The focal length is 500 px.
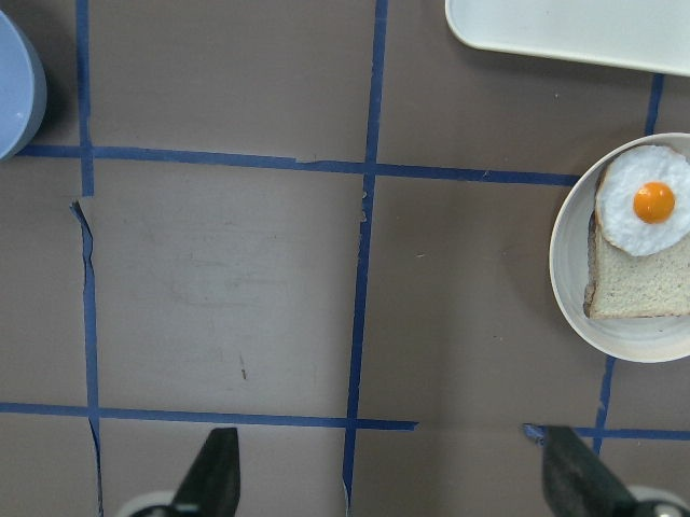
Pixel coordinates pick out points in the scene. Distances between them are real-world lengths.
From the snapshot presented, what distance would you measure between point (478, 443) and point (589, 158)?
28.3cm

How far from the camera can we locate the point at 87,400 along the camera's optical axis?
0.46 metres

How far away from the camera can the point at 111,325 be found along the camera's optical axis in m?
0.45

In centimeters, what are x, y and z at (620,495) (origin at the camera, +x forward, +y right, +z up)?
(11.0, 6.0, -5.2)

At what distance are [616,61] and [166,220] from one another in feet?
1.32

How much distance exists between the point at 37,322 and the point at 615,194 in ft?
1.68

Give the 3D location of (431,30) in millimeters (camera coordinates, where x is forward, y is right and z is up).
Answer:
(413, 69, 190)

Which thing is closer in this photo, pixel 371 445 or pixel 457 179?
pixel 457 179

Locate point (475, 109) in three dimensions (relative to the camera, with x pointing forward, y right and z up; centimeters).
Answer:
(42.5, 10.9, 12.9)

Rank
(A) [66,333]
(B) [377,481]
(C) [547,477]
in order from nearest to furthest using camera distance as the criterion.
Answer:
(C) [547,477]
(A) [66,333]
(B) [377,481]

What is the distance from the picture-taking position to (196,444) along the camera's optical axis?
18.64 inches

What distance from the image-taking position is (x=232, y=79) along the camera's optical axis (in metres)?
0.41

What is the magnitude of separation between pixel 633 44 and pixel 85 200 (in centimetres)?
48.2

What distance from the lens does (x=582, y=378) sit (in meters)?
0.47

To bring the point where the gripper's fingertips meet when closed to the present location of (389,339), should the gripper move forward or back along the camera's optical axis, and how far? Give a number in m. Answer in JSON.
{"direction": "forward", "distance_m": 0.301}

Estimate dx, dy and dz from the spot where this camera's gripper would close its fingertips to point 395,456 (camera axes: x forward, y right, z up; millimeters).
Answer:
(322, 33, -132)

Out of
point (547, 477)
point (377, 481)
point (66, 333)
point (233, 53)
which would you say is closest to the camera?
point (547, 477)

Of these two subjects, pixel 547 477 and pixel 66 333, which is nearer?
pixel 547 477

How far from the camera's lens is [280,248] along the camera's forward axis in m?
0.44

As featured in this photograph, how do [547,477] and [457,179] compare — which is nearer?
[547,477]

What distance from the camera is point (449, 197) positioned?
1.439 ft

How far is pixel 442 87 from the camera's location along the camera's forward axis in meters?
0.42

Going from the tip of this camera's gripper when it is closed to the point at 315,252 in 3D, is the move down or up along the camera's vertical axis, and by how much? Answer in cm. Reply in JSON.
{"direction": "up", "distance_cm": 6.4}

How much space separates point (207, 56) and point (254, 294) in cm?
20.5

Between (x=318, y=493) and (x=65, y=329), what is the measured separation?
0.927 ft

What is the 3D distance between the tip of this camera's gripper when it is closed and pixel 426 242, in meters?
0.30

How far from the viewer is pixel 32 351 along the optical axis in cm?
45.2
